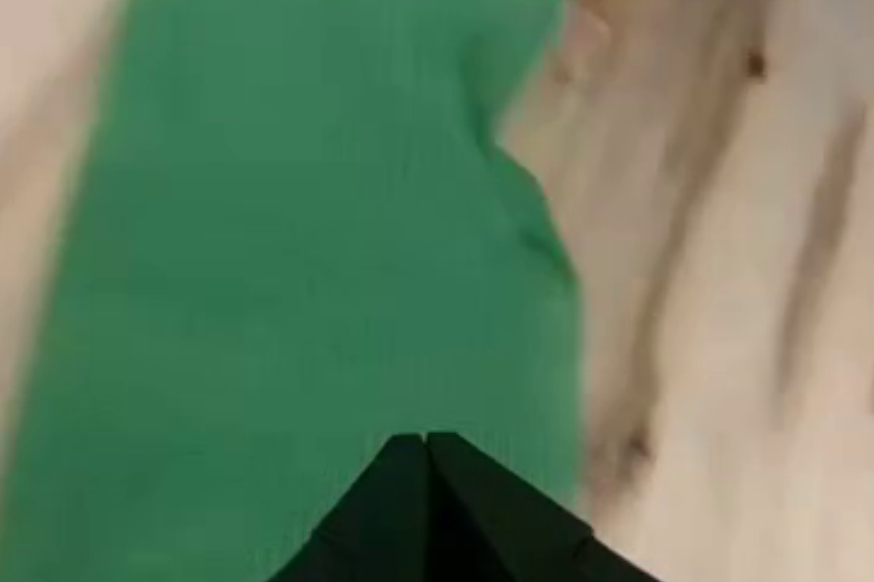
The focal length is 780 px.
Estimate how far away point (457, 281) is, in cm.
14.7
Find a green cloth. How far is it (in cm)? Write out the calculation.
Location: (317, 291)
Opposite edges: (61, 257), (563, 257)
Apparent span = 563 - 61 = 502 px
Real span ≈ 9.9 cm
Distance = focal length * real span / apparent span = 780 * 9.9 / 502 = 15.4 cm
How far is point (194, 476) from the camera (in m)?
0.125
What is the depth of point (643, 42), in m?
0.185
